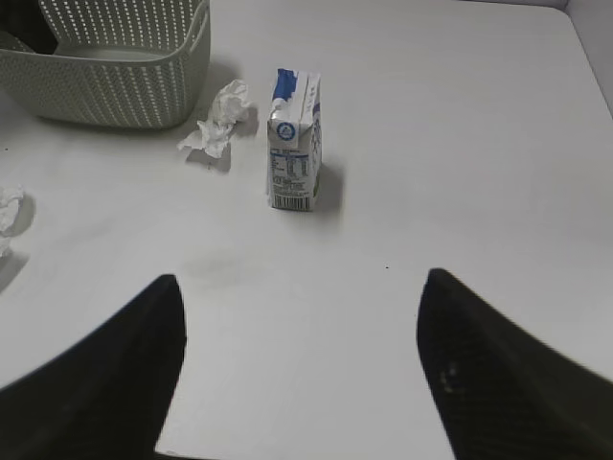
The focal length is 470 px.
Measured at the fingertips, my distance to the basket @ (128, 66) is 32.5 centimeters.
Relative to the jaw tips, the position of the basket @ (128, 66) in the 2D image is higher.
